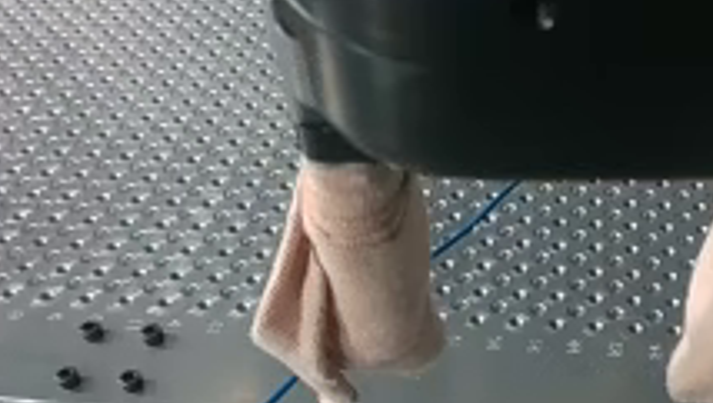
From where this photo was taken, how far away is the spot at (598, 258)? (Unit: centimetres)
53.3 centimetres.
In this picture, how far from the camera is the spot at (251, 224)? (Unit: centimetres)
57.8 centimetres.
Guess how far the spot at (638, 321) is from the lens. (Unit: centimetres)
49.4 centimetres.
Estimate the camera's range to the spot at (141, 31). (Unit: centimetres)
75.2 centimetres.
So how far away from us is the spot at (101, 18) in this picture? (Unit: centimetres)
76.9 centimetres.
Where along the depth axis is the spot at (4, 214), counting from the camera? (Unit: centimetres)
60.1 centimetres.
